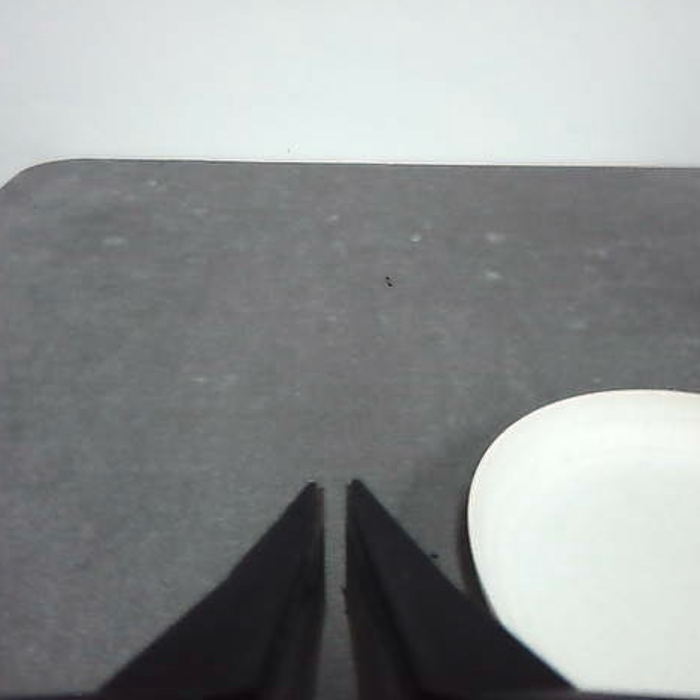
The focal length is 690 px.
| L/R offset from the fingertips to the white plate at x=643, y=549 | right 125mm |
| the white plate at x=643, y=549 vertical alignment error from the gripper axis, hand camera | down 111mm |
| forward gripper travel left to the white plate at x=643, y=549 | 131mm |
